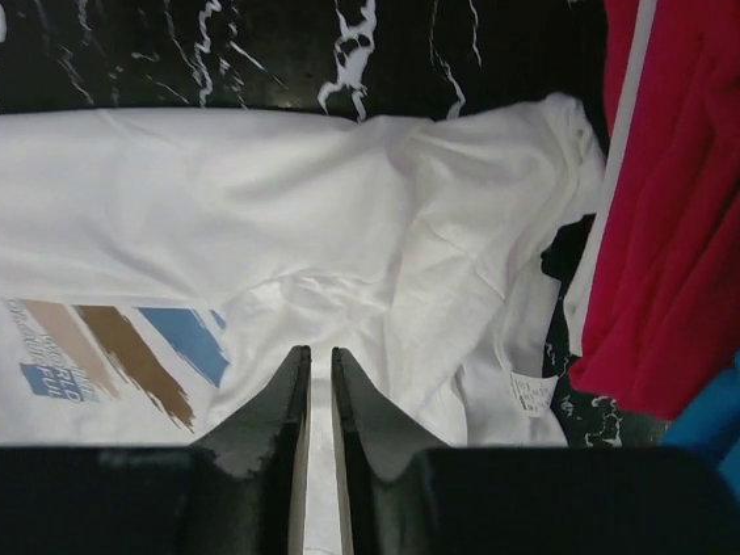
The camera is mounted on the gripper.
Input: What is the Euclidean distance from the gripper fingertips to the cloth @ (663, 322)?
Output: Roughly 4.0 inches.
